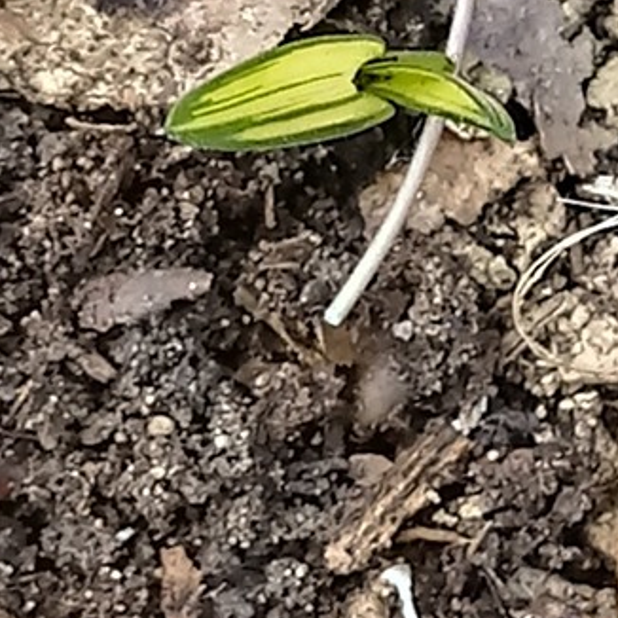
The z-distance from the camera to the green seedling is 8.6 inches.
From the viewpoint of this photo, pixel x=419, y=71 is 8.5 inches away.
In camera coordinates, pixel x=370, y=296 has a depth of 8.9 inches.
